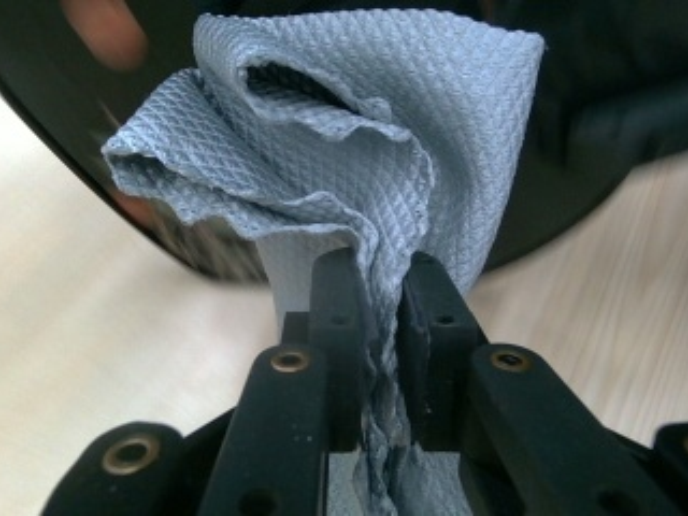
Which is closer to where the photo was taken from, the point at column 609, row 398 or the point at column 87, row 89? The point at column 87, row 89, by the look of it.
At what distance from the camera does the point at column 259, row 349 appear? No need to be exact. 195 mm.
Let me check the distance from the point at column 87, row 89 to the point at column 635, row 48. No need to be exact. About 146 mm, straight-line.
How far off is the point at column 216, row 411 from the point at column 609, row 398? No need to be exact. About 167 mm apart.
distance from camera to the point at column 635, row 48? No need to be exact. 125 mm from the camera.
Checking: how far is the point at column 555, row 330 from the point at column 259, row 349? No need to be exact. Looks like 134 mm.
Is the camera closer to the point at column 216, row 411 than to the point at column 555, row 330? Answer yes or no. yes
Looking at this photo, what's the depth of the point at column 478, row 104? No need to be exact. Estimated at 83 mm.
